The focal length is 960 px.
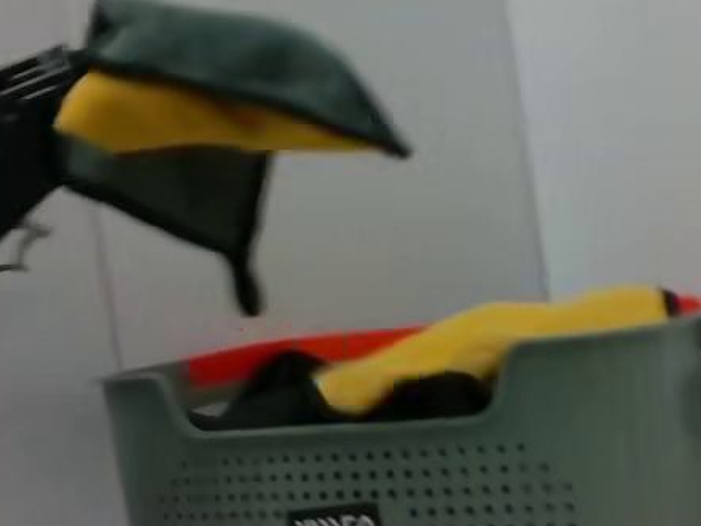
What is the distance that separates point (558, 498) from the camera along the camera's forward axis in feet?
1.532

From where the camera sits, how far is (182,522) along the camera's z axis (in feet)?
1.831

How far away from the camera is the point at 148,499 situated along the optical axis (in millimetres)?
569

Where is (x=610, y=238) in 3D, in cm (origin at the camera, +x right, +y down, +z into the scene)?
(21.5, -2.1, 78.9)

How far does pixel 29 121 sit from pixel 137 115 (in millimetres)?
58

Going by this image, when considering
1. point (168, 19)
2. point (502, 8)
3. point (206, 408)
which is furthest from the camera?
point (502, 8)

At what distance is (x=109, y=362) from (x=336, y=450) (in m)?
0.294

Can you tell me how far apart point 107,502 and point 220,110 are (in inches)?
16.56

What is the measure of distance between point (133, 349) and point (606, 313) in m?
0.366

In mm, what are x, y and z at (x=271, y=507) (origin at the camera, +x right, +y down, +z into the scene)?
(-43, 134, 527)

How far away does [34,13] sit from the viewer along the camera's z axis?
0.732 meters

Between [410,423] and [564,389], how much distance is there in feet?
0.265

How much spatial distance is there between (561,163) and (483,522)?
0.437m

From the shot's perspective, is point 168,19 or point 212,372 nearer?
point 168,19

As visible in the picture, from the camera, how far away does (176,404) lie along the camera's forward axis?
1.802ft

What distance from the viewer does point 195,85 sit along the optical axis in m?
0.404

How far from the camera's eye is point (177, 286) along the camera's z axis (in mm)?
761

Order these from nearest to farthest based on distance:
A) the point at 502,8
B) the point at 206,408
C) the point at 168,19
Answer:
the point at 168,19 < the point at 206,408 < the point at 502,8

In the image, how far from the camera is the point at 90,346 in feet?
2.412

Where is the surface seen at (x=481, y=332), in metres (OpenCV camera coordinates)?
(0.083, 0.044, 0.607)

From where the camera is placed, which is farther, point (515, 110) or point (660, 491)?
point (515, 110)

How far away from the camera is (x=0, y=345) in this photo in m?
0.712

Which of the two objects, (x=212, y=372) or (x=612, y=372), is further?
(x=212, y=372)
